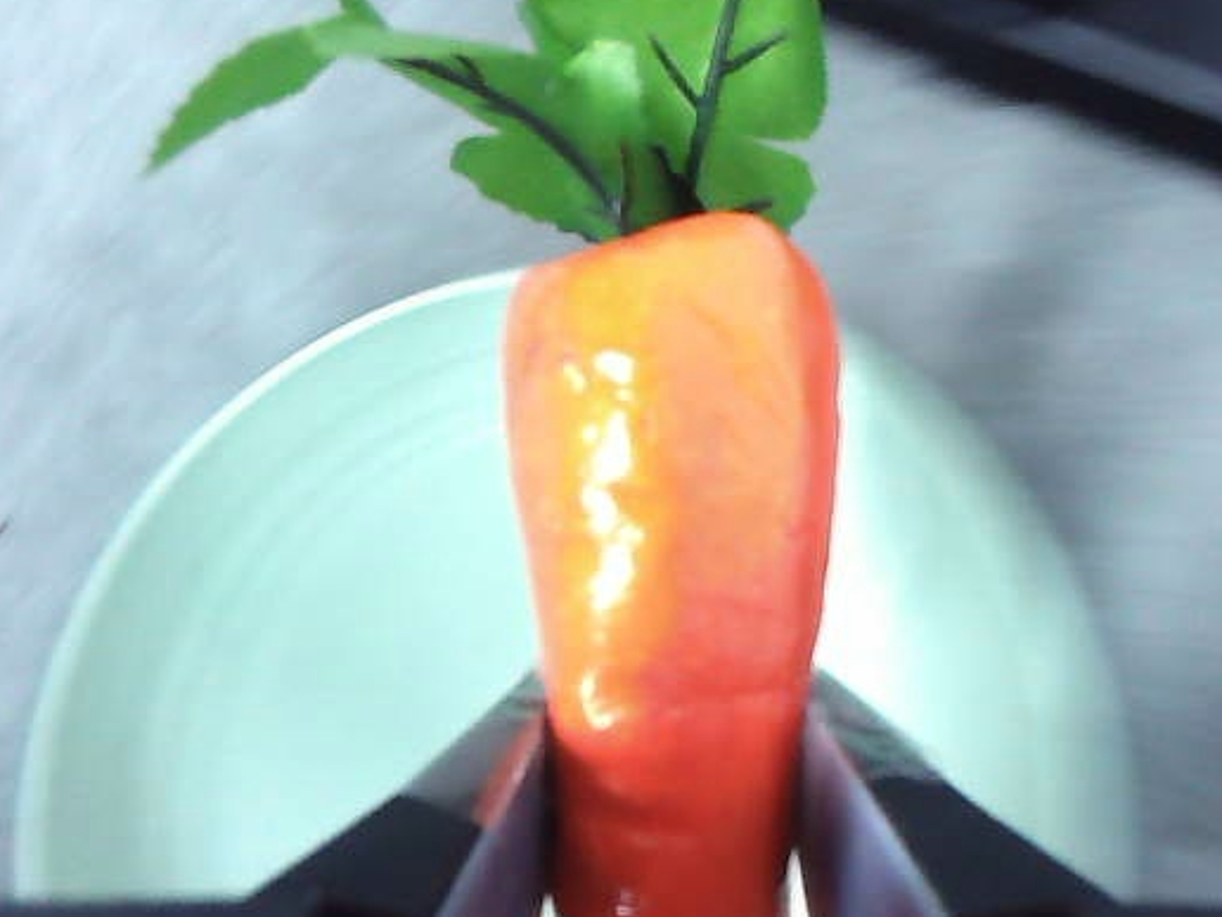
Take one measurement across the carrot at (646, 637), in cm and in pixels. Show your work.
Physical span: about 3.2 cm
Opposite edges: (544, 647), (815, 623)
Span in the image = sqrt((815 - 544)^2 + (647 - 623)^2) = 272 px
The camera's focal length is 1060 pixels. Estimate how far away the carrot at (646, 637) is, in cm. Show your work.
Depth = focal length * physical span / span in the image = 1060 * 3.2 / 272 = 12.5 cm
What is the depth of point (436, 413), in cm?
25.5
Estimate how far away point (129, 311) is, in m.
0.29
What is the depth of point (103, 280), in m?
0.29
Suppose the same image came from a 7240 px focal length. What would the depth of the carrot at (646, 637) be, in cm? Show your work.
Depth = focal length * physical span / span in the image = 7240 * 3.2 / 272 = 85.2 cm
